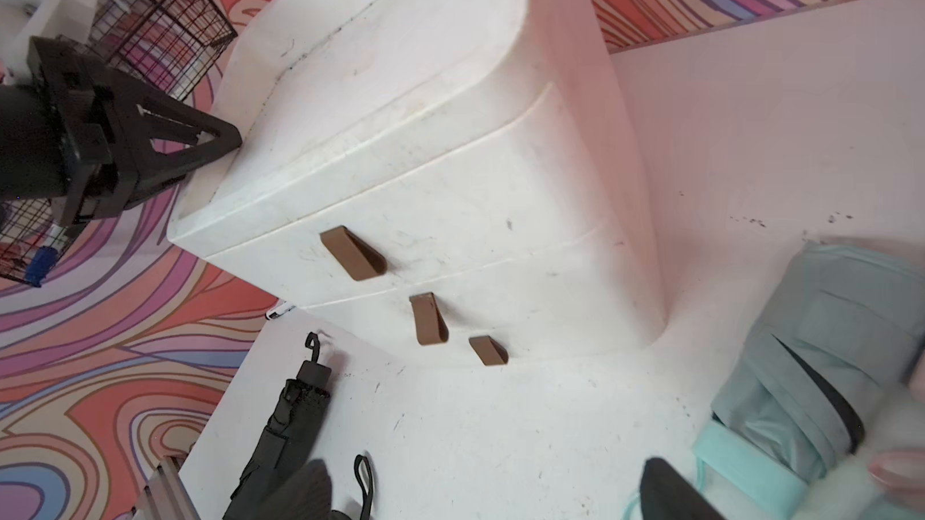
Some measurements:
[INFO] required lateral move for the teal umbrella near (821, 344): right
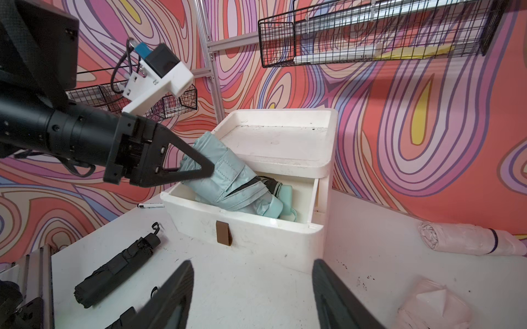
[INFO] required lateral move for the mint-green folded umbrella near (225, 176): left
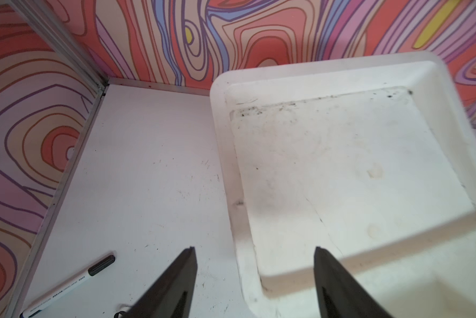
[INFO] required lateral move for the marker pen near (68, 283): left
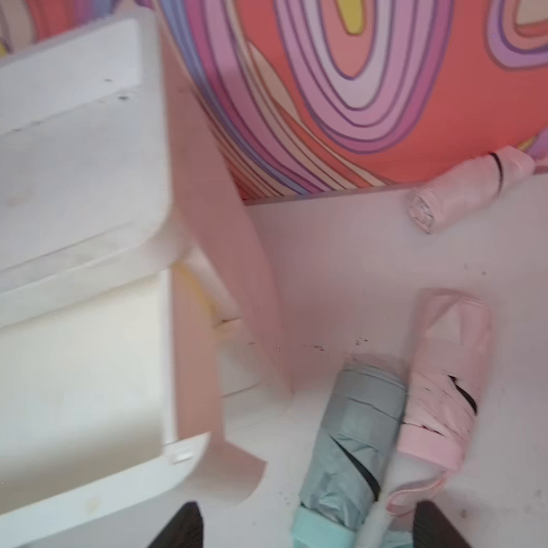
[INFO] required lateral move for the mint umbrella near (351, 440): right
